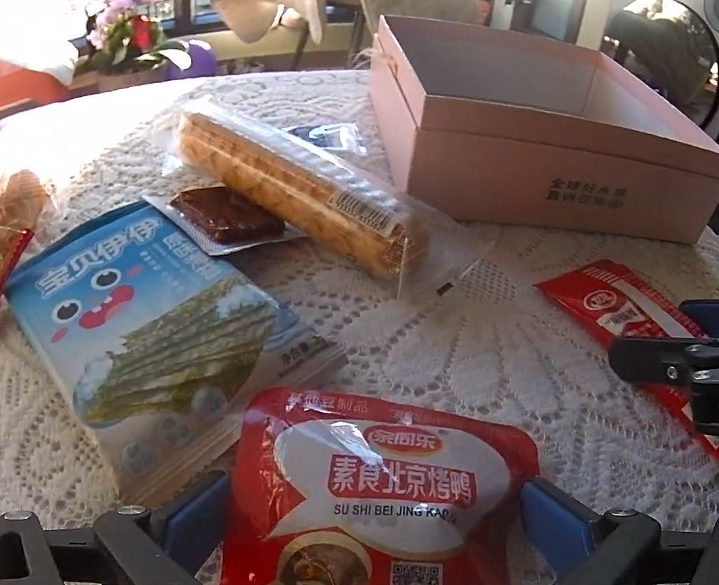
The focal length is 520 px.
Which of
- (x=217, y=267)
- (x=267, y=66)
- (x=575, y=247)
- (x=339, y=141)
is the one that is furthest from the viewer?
(x=267, y=66)

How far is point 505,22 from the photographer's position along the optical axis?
83.54 inches

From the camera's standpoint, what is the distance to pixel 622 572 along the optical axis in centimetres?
6.6

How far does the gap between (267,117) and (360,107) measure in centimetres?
7.4

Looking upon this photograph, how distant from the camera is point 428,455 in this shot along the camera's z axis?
0.129 m

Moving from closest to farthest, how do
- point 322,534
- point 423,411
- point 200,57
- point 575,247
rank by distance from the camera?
point 322,534 < point 423,411 < point 575,247 < point 200,57

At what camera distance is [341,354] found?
0.193 m

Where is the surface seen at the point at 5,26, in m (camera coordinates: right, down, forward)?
(-1.151, -0.917, 1.254)

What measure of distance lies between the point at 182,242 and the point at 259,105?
0.648ft

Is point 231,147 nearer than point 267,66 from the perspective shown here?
Yes

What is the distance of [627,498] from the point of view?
15.8 cm

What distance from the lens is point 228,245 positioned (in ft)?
0.741

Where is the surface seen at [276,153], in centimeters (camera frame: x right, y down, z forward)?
(-3.9, -6.7, 24.3)

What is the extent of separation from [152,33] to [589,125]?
1.779 metres

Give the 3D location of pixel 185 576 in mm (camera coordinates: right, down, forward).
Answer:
(-27, 43, 69)

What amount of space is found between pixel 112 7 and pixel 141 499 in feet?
5.980

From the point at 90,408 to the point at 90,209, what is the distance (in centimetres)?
15.4

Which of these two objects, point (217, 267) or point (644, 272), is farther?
point (644, 272)

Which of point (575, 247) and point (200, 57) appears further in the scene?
point (200, 57)

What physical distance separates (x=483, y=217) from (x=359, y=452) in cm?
18.1

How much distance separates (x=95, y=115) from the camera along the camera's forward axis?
0.363 meters

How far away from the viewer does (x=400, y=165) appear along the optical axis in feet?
0.908

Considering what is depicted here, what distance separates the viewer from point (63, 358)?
168 mm
